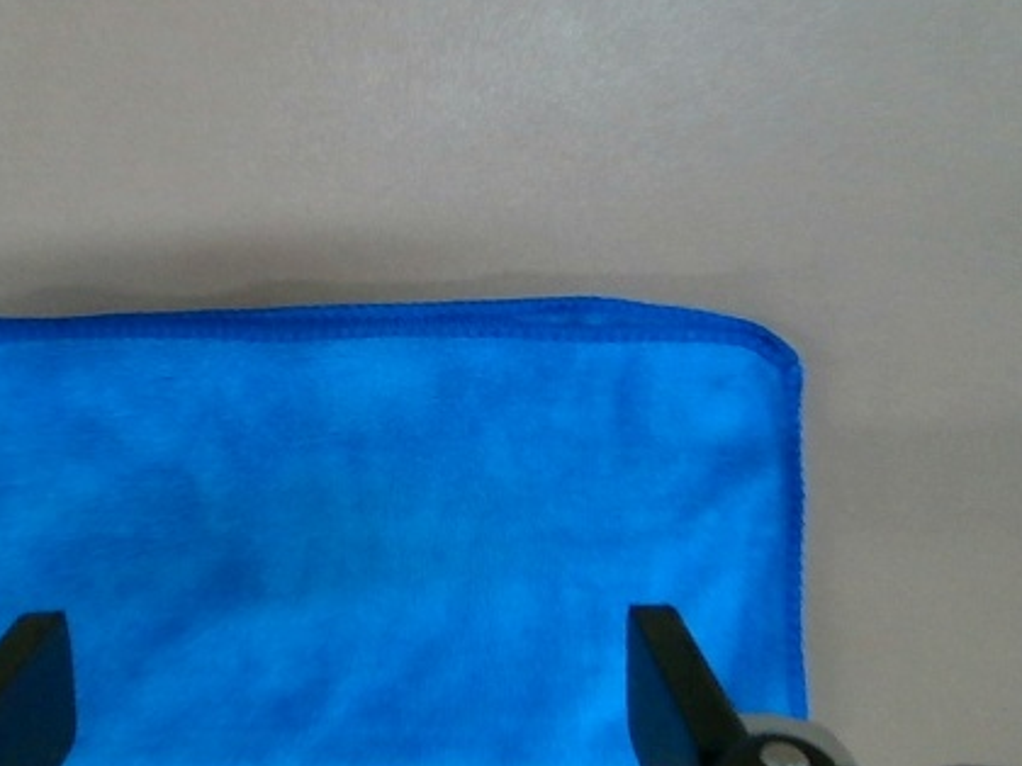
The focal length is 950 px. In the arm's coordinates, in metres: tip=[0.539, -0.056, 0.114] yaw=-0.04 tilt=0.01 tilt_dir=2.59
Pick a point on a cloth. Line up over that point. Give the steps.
Cloth: at (349, 541)
Going straight down, the gripper lands at: (375, 450)
Error right in the image ≈ -0.008 m
Error up in the image ≈ -0.027 m
Image right, in the arm's axes = (cos(yaw), sin(yaw)) = (cos(-0.04), sin(-0.04)) = (0.999, -0.040)
Image up, in the arm's axes = (-sin(yaw), cos(yaw)) = (0.040, 0.999)
Move = error right × image right + error up × image up = -0.008 × (0.999, -0.040) + (-0.027) × (0.040, 0.999) = (-0.009, -0.027) m
Target = tip + move = (0.539, -0.056) + (-0.009, -0.027) = (0.530, -0.083) m
Length of the move = √((-0.009)² + (-0.027)²) = 0.028 m
Lined up before moving (within 0.02 m)? 0.028 ≥ 0.02, so no
